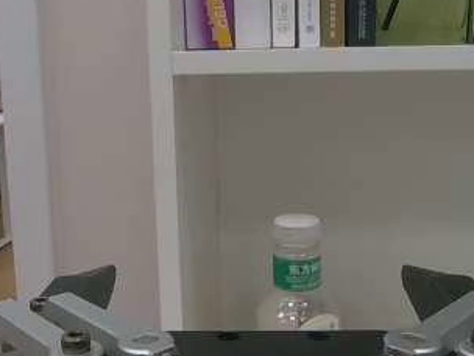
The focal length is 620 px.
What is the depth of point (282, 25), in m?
0.511
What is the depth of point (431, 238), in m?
0.708
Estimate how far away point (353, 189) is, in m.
0.710
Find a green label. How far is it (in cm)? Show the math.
Location: (293, 275)
Edges: (273, 274), (320, 274)
Apparent size = 320 - 273 = 47 px
Actual size ≈ 3.9 cm
Distance = focal length × actual size / apparent size = 620 × 3.9 / 47 = 51.4 cm
